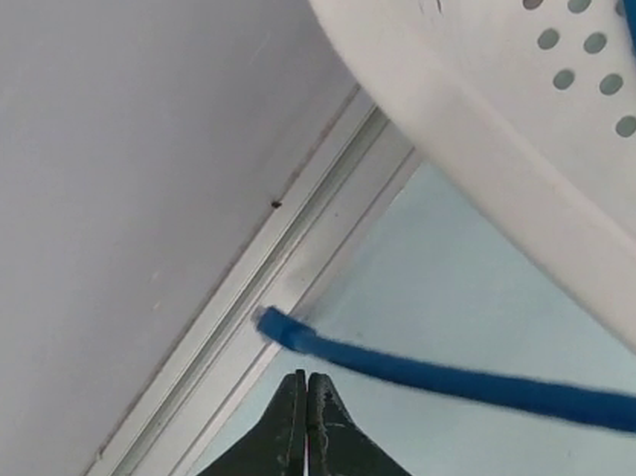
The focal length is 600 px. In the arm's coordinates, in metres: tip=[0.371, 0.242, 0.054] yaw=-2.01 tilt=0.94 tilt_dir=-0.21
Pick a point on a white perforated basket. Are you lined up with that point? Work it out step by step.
White perforated basket: at (493, 51)
Going straight down, the gripper lands at: (342, 378)
Offset right in the image ≈ 0.046 m
Offset up in the image ≈ 0.089 m
Image right, in the arm's axes = (cos(yaw), sin(yaw)) = (cos(-2.01), sin(-2.01)) = (-0.425, -0.905)
Image up, in the arm's axes = (-sin(yaw), cos(yaw)) = (0.905, -0.425)
Move = offset right · image right + offset up · image up = 0.046 · (-0.425, -0.905) + 0.089 · (0.905, -0.425) = (0.061, -0.079) m
Target = tip + move = (0.371, 0.242) + (0.061, -0.079) = (0.432, 0.163) m
Distance to move = √(0.061² + (-0.079)²) = 0.100 m
Lined up (within 0.02 m)? 0.100 ≥ 0.02, so no
